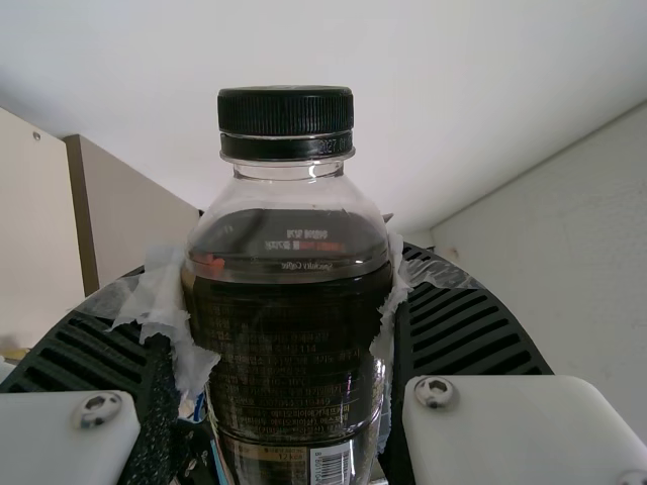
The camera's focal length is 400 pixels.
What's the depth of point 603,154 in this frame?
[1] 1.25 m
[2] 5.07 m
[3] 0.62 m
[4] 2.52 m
1

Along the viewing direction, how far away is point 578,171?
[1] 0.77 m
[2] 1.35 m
2

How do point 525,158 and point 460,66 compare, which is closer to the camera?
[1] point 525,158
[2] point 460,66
2

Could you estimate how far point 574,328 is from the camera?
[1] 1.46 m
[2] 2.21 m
1

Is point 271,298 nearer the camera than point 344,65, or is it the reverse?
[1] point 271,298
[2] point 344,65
1

